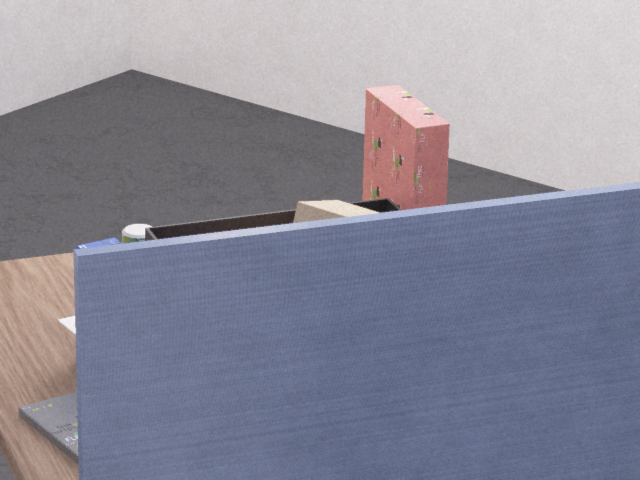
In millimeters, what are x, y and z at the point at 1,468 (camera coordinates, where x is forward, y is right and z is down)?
(4602, -641, 460)

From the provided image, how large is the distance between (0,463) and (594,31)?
6.878 ft

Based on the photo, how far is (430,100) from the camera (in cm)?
628.1

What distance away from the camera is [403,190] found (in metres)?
3.581

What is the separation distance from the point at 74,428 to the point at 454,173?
10.193 ft

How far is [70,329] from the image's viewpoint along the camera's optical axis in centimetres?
352.4

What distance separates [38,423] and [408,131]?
2.471 ft

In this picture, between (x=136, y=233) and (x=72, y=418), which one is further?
(x=136, y=233)

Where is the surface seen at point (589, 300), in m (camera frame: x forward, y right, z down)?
(2.846, 0.335, 0.075)

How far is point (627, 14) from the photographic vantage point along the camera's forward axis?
5.807 metres

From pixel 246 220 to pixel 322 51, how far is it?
9.812 ft

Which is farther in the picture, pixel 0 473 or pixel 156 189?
pixel 156 189

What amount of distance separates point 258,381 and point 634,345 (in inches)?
19.80

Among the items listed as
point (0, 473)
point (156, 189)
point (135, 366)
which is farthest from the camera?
point (156, 189)

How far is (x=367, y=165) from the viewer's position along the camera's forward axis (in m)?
3.708

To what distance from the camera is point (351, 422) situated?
9.156ft

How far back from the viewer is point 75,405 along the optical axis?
10.703ft

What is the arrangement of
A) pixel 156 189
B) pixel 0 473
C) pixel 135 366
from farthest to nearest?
pixel 156 189 → pixel 0 473 → pixel 135 366

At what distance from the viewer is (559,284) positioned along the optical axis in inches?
111.08

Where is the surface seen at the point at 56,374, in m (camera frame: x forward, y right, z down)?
(3.384, -0.390, 0.199)

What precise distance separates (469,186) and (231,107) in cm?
89.0

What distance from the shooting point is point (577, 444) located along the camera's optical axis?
2922mm

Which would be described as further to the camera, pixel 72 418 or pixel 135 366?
pixel 72 418
